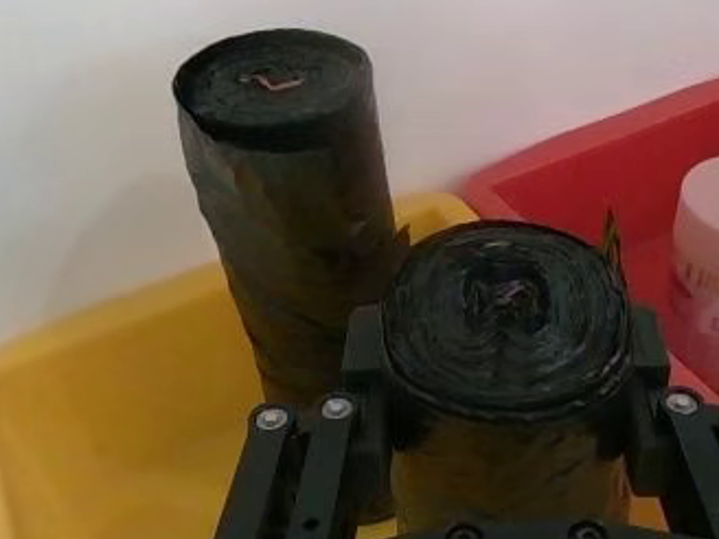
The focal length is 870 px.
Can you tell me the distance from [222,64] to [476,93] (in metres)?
0.125

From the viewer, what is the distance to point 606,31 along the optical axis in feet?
1.088

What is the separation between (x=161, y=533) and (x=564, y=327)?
0.208 metres

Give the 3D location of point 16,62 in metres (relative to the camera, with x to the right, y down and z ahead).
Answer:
(-0.089, -0.055, 0.240)

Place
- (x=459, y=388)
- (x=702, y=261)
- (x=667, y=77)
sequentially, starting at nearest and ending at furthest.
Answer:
1. (x=459, y=388)
2. (x=702, y=261)
3. (x=667, y=77)

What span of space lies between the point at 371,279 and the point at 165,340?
4.31 inches

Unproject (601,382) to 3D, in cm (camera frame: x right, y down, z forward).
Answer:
(4.3, 2.0, 14.8)

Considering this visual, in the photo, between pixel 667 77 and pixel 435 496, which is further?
pixel 667 77

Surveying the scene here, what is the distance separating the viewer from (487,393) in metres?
0.150

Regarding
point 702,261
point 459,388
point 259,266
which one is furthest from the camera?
point 702,261

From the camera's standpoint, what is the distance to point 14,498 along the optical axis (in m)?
0.259

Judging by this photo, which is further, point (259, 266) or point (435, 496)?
point (259, 266)

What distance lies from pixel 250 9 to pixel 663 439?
0.578ft

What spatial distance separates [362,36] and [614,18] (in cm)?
11.4

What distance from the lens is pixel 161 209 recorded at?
28.7cm

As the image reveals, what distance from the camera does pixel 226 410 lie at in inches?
13.11

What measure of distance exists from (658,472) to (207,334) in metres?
0.196

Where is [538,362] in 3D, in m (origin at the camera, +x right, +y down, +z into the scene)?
(0.032, 0.017, 0.151)

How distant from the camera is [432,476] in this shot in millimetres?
160

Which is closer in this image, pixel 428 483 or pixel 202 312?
pixel 428 483

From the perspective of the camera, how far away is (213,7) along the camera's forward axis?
25.3cm

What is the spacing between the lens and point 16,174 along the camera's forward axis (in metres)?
0.259

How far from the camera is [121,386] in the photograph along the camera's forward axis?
0.308 meters
